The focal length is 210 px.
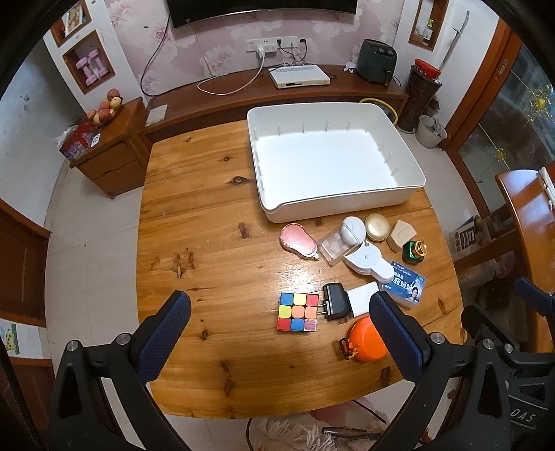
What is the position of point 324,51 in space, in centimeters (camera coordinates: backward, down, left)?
(-104.1, -124.0, -31.7)

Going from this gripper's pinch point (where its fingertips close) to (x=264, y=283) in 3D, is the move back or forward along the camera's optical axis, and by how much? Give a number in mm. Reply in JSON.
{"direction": "forward", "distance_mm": 217}

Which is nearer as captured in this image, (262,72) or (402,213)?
(402,213)

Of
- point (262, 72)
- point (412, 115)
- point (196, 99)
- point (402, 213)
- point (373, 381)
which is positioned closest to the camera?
point (373, 381)

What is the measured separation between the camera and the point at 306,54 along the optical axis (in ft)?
3.487

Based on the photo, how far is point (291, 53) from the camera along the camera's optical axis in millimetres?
1037

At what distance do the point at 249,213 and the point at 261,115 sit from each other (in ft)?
0.705

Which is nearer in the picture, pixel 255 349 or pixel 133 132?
pixel 255 349

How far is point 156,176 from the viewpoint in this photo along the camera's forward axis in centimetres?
43.5

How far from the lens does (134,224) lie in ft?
3.676

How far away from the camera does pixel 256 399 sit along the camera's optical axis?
0.271 meters

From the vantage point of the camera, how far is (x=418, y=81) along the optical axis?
928mm

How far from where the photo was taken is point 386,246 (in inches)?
14.46

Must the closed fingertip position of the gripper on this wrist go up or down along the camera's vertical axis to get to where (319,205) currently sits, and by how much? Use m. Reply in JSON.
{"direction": "up", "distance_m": 0.077}

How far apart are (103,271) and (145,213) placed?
1.065m

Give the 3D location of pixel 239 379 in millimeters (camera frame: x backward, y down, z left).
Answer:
(-285, 241, 63)

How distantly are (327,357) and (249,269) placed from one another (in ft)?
0.656

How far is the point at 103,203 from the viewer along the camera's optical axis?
1.191 meters

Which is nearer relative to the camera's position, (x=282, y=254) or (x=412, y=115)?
(x=282, y=254)

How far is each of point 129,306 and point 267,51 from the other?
173.5 cm

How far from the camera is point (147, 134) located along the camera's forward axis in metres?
0.989

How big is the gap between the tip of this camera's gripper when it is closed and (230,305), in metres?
0.234

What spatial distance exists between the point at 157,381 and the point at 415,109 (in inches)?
75.82

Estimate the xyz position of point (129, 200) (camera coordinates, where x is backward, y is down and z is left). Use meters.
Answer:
(-1.190, -0.220, 1.017)

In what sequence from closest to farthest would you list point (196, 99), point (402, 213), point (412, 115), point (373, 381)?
point (373, 381)
point (402, 213)
point (196, 99)
point (412, 115)

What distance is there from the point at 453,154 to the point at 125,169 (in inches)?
95.48

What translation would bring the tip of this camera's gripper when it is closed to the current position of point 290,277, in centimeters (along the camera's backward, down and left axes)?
(-22.0, 4.1, -2.1)
